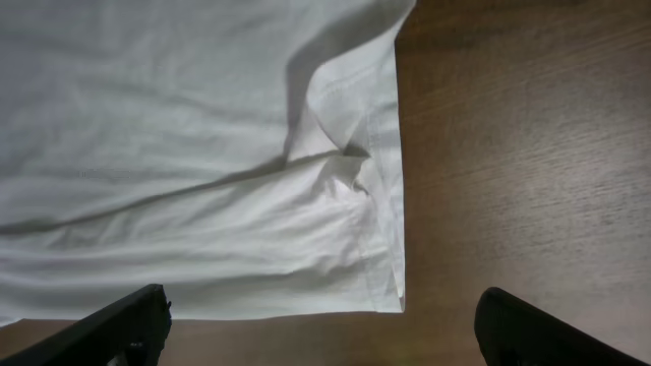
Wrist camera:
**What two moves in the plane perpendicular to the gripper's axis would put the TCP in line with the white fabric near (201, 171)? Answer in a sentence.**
Go 0.088 meters left and 0.020 meters down.

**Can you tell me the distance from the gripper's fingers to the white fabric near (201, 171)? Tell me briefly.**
roughly 0.172 meters

